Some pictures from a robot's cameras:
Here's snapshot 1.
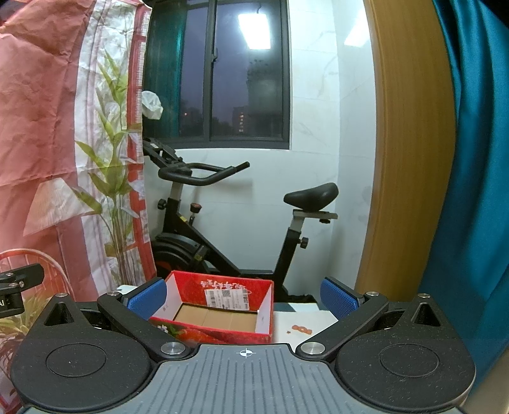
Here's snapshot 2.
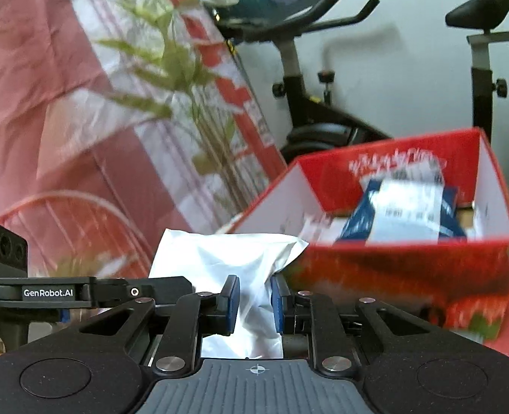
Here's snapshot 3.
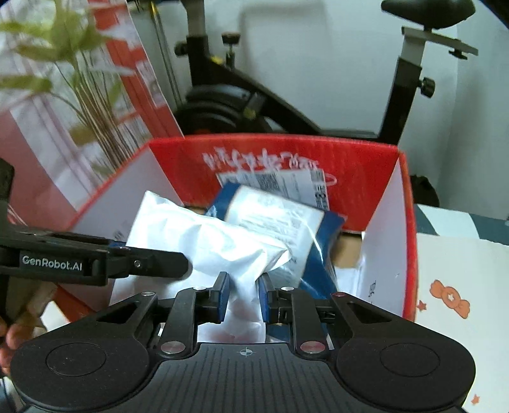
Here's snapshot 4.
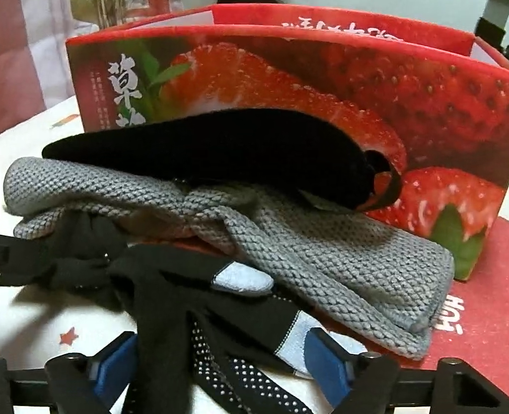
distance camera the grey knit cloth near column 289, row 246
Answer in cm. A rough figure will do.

18 cm.

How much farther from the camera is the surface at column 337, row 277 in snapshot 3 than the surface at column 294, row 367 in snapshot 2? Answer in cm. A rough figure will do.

17 cm.

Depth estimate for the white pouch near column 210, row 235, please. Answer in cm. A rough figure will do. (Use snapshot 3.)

16 cm.

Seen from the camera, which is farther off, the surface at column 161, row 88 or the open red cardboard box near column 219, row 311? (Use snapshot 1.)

The surface at column 161, row 88.

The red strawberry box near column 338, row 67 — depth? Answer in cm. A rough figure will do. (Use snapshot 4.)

17 cm.

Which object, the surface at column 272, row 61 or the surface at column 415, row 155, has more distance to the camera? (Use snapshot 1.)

The surface at column 272, row 61.

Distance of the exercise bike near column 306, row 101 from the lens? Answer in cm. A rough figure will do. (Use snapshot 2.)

84 cm.

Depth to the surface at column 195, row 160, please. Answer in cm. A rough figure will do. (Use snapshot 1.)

131 cm.

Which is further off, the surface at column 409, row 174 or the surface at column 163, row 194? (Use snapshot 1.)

The surface at column 163, row 194.

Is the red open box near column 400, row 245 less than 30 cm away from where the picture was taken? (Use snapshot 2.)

Yes.

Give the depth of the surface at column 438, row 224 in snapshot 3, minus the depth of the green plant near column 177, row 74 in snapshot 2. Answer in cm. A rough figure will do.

-37 cm.

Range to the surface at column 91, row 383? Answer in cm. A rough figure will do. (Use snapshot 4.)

8 cm.

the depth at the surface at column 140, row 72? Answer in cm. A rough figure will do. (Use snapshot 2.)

54 cm.

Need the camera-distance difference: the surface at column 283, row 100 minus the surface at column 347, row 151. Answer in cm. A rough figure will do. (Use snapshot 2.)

77 cm.

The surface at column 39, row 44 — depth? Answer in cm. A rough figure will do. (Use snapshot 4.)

46 cm.

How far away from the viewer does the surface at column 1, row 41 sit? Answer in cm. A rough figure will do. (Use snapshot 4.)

39 cm.

